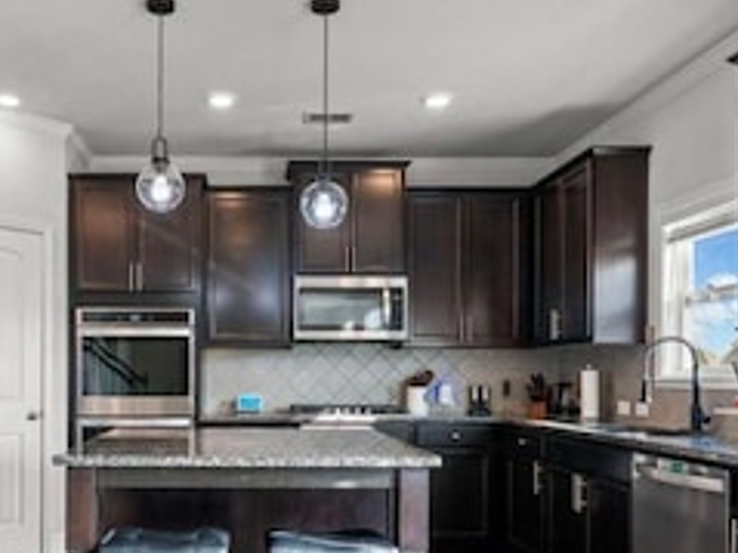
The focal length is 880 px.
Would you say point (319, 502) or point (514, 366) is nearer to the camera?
point (319, 502)

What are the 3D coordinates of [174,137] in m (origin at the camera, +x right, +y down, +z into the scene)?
(-1.26, -0.86, 5.60)

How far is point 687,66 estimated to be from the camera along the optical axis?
472cm

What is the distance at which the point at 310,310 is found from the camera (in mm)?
5837

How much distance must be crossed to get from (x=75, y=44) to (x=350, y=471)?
94.0 inches

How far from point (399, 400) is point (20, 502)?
2.66 meters

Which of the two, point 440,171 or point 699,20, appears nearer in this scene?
point 699,20

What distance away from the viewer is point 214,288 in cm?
572

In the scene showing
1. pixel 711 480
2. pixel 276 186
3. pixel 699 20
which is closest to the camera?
pixel 711 480

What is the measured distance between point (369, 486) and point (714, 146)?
2581 millimetres

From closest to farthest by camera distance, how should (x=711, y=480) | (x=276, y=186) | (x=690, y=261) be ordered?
(x=711, y=480) < (x=690, y=261) < (x=276, y=186)

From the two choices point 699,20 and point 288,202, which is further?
point 288,202

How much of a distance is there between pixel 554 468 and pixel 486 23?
2271 millimetres

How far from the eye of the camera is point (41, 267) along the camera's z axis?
5.08 m

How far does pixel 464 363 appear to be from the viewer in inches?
248

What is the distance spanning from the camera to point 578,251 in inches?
211

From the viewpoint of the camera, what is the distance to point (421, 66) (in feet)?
14.9

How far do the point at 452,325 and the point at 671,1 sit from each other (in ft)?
8.55

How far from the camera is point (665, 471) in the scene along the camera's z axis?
3506 mm

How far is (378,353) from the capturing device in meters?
6.19

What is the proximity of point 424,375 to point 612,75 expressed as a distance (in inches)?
89.7

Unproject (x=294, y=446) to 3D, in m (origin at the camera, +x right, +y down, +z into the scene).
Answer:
(-0.28, 0.62, 3.14)

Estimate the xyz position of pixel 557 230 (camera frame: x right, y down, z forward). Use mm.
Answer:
(1109, -248, 5697)
